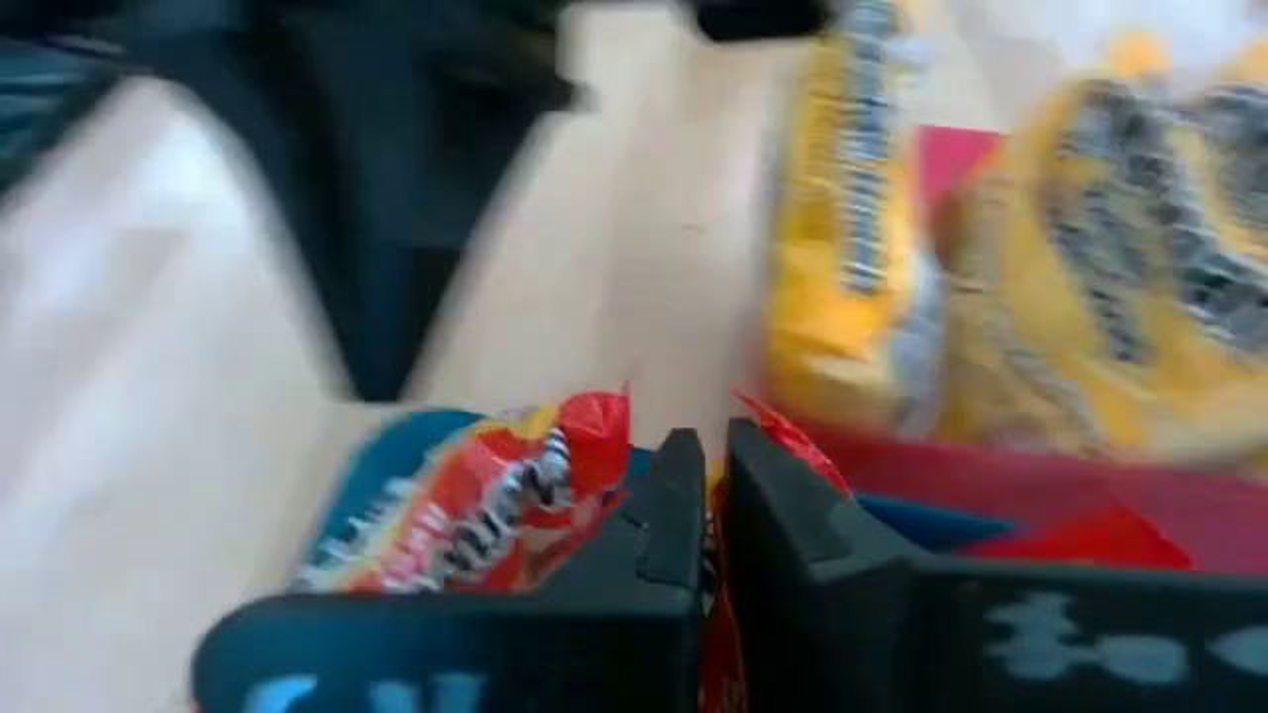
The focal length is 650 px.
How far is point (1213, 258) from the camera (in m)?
0.138
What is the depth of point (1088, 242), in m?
0.167
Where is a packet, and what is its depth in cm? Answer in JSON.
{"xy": [856, 294], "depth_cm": 12.3}
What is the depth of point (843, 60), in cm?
16.2
